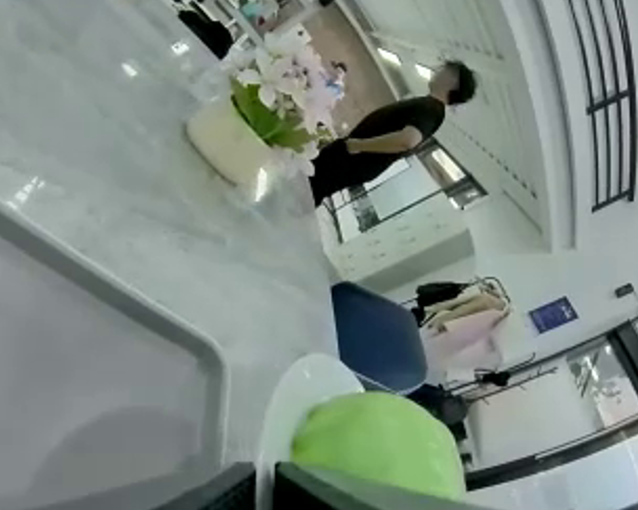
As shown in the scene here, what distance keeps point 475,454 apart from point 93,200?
378.1 cm

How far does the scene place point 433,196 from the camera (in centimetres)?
473.1

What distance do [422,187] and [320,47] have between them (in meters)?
3.399

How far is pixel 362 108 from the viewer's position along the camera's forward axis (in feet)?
21.986

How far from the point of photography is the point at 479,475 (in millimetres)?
2647

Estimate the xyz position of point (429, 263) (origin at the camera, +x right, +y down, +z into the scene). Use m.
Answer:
(1.433, 0.085, 4.152)

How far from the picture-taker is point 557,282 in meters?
3.280

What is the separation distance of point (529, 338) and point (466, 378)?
2.917ft

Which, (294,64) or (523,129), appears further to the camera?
(523,129)

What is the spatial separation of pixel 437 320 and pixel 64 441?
3433mm

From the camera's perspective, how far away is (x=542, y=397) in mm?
2840

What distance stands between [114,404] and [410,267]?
4244mm

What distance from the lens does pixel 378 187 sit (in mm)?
5953

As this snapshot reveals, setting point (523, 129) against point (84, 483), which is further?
point (523, 129)

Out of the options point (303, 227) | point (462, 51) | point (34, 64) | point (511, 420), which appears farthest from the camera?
point (462, 51)

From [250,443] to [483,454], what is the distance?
141.61 inches

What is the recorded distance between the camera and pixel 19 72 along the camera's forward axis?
0.661 feet

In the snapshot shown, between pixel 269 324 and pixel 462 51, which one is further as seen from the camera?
pixel 462 51

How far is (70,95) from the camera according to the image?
250 millimetres

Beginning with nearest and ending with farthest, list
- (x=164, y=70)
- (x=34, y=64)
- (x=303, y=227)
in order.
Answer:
(x=34, y=64), (x=164, y=70), (x=303, y=227)

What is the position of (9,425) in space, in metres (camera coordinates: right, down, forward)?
(-0.142, 0.074, 0.090)

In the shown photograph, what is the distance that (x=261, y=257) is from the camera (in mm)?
437

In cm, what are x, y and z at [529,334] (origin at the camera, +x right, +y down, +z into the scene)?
(224.6, 74.9, 307.1)
